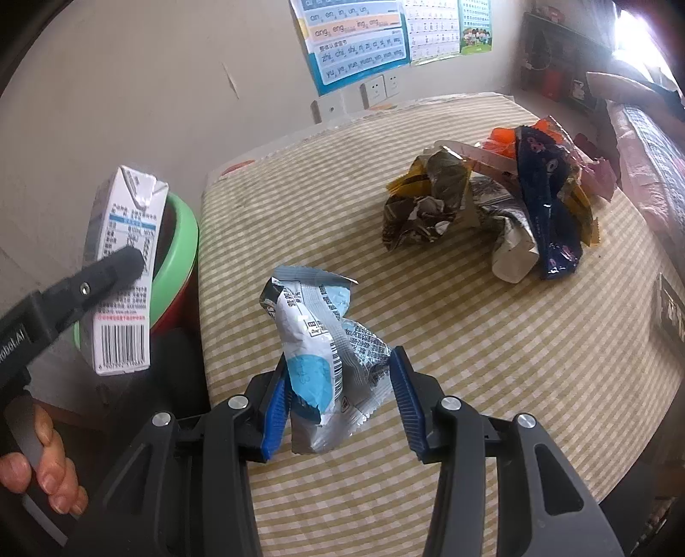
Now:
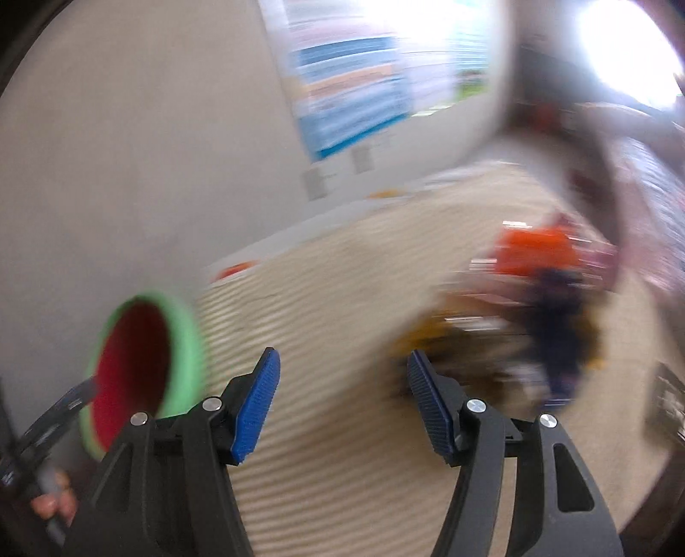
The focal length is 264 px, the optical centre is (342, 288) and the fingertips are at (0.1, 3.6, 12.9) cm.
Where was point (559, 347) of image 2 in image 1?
[552, 219]
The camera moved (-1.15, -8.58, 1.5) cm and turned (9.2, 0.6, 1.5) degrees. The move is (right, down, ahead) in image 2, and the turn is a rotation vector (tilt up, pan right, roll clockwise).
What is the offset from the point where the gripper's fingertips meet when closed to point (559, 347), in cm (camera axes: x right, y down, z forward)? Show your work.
In image 1: (552, 219)
Lens distortion: too large to triangulate
Depth by eye ≈ 14.2 cm
Right of the camera ≈ 16.1 cm
Down from the camera ≈ 4.4 cm
Offset = (right, down, depth) − fingertips = (16.1, 4.4, 14.2) − (0.1, 3.6, 12.9) = (16.0, 0.8, 1.3) cm
If I closed now, would that point be between the fingertips? no
